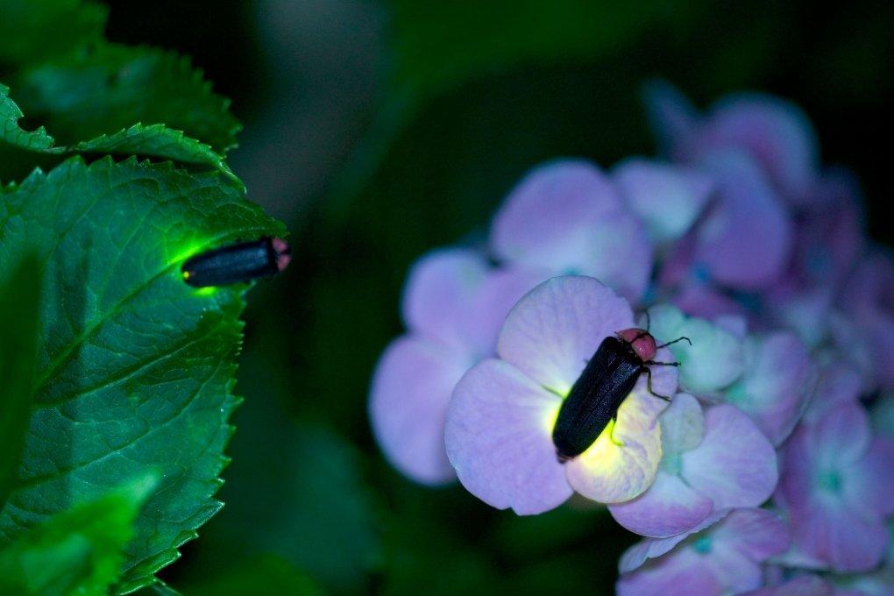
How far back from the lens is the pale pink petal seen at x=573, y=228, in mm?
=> around 159 mm
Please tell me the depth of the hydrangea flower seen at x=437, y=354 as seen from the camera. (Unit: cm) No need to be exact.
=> around 17 cm
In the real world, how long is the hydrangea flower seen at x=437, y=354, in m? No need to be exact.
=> around 0.03 m
